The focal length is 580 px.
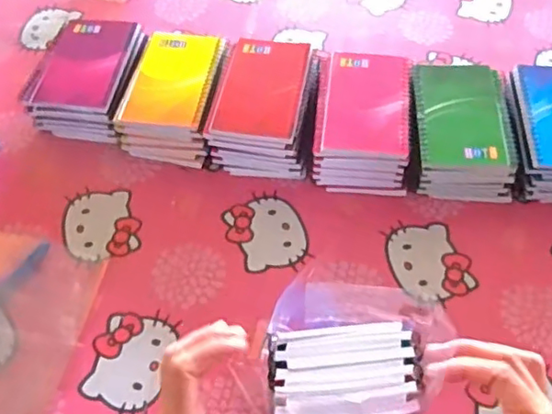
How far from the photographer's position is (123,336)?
20.63 inches

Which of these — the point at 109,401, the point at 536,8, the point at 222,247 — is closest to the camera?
the point at 109,401

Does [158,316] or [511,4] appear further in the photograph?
[511,4]

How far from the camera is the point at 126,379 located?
0.504m

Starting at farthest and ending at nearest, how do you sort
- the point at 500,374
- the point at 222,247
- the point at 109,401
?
the point at 222,247 > the point at 109,401 > the point at 500,374

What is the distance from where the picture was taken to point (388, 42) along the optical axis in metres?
0.701

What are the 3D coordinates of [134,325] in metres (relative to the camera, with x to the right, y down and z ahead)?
(-0.124, 0.104, 0.528)

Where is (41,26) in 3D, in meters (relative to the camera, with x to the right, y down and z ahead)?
(-0.297, -0.231, 0.745)

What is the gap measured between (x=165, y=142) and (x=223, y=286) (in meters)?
0.165

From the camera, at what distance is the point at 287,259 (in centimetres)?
55.6

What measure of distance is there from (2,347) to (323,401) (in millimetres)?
309

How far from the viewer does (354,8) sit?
738 mm

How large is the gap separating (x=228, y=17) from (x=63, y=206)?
32.0cm

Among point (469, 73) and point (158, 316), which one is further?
point (469, 73)

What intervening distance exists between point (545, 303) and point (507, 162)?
5.23 inches

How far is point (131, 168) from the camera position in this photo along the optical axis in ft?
2.035

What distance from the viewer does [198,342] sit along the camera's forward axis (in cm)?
36.6

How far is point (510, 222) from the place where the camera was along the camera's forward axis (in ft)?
1.852

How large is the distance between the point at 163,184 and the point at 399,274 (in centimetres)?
25.5

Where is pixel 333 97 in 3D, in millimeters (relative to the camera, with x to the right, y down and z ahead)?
(59, -111, 580)

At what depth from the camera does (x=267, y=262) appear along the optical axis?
1.823ft

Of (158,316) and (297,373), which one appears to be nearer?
(297,373)
